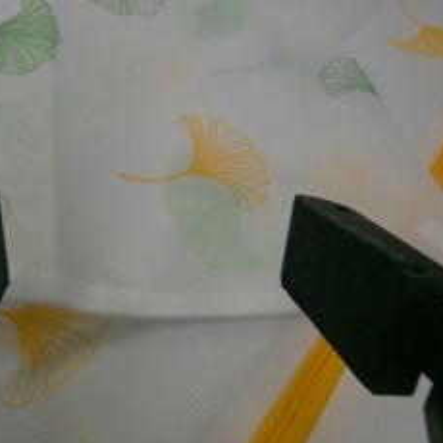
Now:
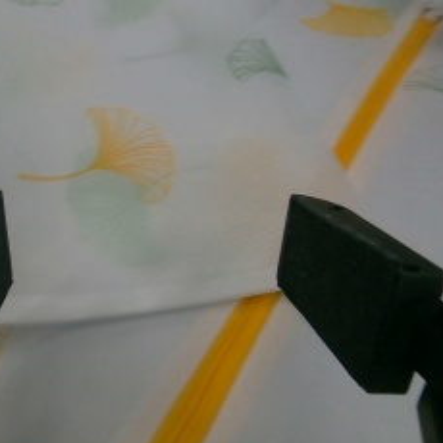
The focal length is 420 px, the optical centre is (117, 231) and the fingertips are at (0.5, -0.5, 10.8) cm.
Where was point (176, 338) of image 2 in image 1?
[273, 342]
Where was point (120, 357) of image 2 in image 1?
[218, 356]
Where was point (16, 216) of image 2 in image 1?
[117, 214]
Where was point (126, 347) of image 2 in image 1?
[224, 347]
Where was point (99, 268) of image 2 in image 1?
[196, 269]
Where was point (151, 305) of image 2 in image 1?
[248, 308]
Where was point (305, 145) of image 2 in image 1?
[399, 163]
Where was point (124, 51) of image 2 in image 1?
[216, 62]
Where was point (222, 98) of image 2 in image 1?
[314, 113]
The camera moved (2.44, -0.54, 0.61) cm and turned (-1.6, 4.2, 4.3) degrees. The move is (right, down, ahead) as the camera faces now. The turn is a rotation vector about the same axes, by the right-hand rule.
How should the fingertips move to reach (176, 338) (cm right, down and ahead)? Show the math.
Same point in image 1: (273, 342)
Lens distortion: small
Corrected for the turn = (273, 342) rotated by (1.6, -4.2, -4.3) degrees = (245, 317)
Disparity in x = 245 - 176 = 69 px
Pixels from centre = 245 - 117 = 128 px
Depth = (focal length * move right - pixels from centre * move ahead) / disparity = (420 * 2.44 - 128 * 0.61) / 69 = (1024.8 - 78.08) / 69 = 946.72 / 69 = 13.7 cm
Right of the camera = (x - centre x) * depth / focal length = (176 - 117) * 13.7 / 420 = 1.9 cm
Down from the camera = (y - centre y) * depth / focal length = (338 - 231) * 13.7 / 420 = 3.5 cm
From the fingertips = (right, down, depth) - fingertips = (1.9, 3.5, 13.7) - (0.5, -0.5, 10.8) = (1.4, 4.0, 2.9) cm
Between the fingers? no
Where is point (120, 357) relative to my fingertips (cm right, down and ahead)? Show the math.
Same point in image 1: (218, 356)
Lens distortion: small
Corrected for the turn = (218, 356) rotated by (1.6, -4.2, -4.3) degrees = (194, 335)
Disparity in x = 194 - 120 = 74 px
Pixels from centre = 194 - 117 = 77 px
Depth = (focal length * move right - pixels from centre * move ahead) / disparity = (420 * 2.44 - 77 * 0.61) / 74 = (1024.8 - 46.97) / 74 = 977.83 / 74 = 13.2 cm
Right of the camera = (x - centre x) * depth / focal length = (120 - 117) * 13.2 / 420 = 0.1 cm
Down from the camera = (y - centre y) * depth / focal length = (357 - 231) * 13.2 / 420 = 4.0 cm
From the fingertips = (right, down, depth) - fingertips = (0.1, 4.0, 13.2) - (0.5, -0.5, 10.8) = (-0.4, 4.5, 2.4) cm
Between the fingers? no
